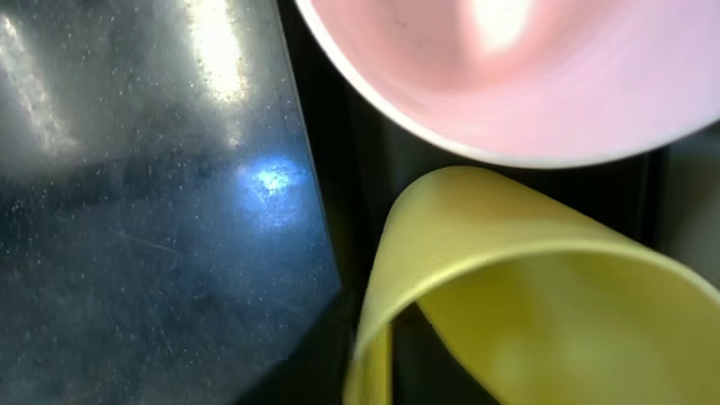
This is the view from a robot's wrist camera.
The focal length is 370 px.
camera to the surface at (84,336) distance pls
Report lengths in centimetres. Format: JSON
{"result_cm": 18}

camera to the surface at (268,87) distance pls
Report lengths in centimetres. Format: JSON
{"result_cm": 13}

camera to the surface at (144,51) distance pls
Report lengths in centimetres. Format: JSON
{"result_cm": 13}

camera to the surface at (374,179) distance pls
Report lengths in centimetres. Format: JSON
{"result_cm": 14}

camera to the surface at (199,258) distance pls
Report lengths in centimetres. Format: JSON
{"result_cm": 16}

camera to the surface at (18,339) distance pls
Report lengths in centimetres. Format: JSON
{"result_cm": 19}

